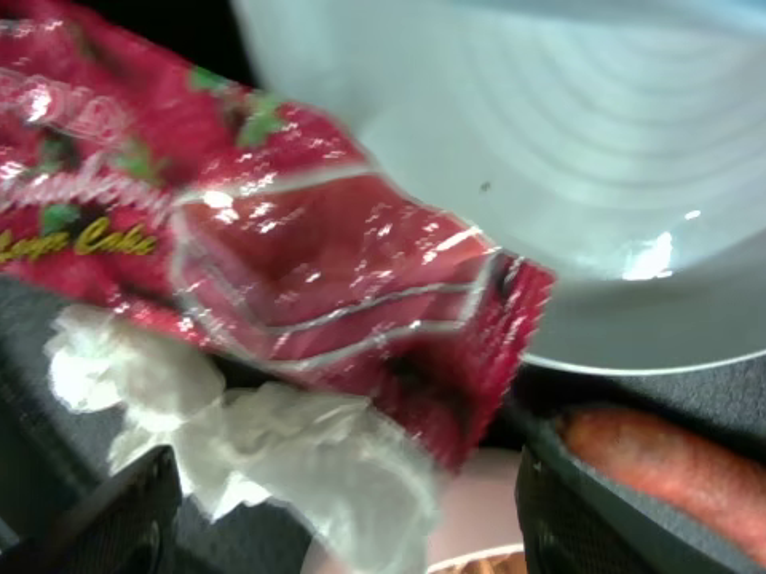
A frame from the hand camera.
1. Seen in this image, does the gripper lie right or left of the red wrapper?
Right.
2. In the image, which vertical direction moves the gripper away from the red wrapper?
Down.
